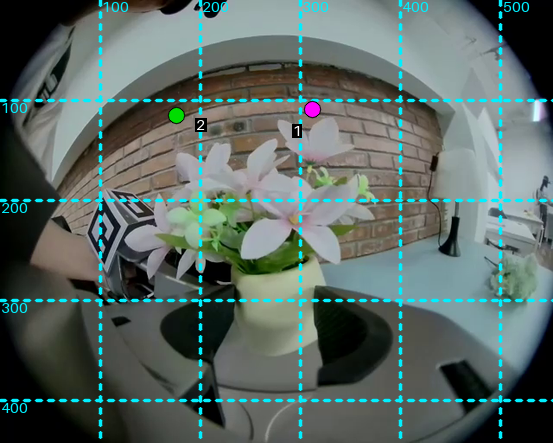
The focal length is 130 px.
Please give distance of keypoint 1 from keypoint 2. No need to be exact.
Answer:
43 centimetres.
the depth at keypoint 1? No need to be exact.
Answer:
31 centimetres.
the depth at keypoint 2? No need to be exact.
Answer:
29 centimetres.
